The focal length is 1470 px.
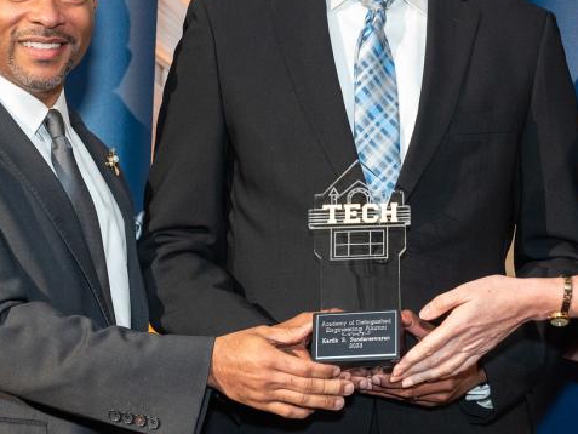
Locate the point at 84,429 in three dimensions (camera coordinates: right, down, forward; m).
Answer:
(-0.37, 0.38, 2.69)

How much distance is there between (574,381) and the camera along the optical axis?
3.89 m

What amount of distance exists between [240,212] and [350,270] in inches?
13.3

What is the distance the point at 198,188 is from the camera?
286 centimetres

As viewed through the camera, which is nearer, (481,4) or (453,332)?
(453,332)

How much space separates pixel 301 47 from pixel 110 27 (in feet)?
4.11

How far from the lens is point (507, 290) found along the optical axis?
2575 millimetres

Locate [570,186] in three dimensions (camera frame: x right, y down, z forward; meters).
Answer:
(0.56, -0.06, 2.94)

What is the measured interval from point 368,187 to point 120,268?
0.54 meters

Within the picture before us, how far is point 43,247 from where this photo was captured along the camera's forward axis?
8.94 ft

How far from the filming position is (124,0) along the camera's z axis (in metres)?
4.05

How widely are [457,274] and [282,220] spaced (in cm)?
35

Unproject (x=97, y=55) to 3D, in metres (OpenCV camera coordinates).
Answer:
(-0.52, -0.44, 4.01)

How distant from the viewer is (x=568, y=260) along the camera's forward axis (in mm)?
2881

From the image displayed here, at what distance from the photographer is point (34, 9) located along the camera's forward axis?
2.99m

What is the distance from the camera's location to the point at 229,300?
9.04 feet

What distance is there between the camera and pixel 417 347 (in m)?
2.54

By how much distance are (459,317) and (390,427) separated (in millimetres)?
294

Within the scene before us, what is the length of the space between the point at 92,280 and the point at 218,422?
359 mm
